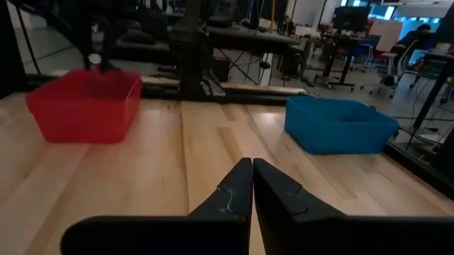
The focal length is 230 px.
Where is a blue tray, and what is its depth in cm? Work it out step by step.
Pixel: (333, 126)
Edge pixels: (285, 122), (393, 133)
Size in the image = √((393 - 285)² + (133 - 122)²) = 109 px
Actual size ≈ 19.9 cm
Distance from the camera = focal length · actual size / size in the image = 230 · 19.9 / 109 = 42.0 cm
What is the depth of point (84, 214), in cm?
23.3
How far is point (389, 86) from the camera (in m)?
4.484
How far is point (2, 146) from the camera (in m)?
0.313
